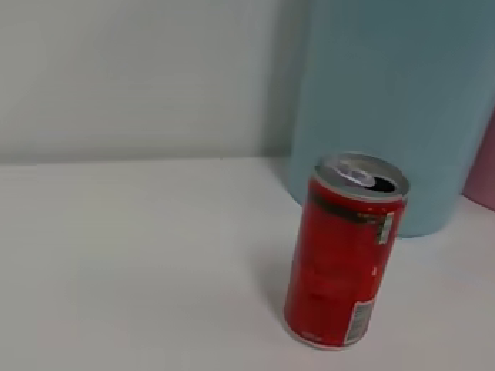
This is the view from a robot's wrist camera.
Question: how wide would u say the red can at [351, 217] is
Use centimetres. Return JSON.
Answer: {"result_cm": 4.9}

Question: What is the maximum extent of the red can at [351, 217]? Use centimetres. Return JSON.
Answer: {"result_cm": 11.0}

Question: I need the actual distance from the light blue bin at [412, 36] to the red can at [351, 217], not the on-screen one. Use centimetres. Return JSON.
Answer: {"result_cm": 15.8}

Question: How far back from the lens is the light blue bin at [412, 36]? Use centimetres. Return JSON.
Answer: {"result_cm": 36.0}

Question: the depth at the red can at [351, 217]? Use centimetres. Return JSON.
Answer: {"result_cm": 27.4}

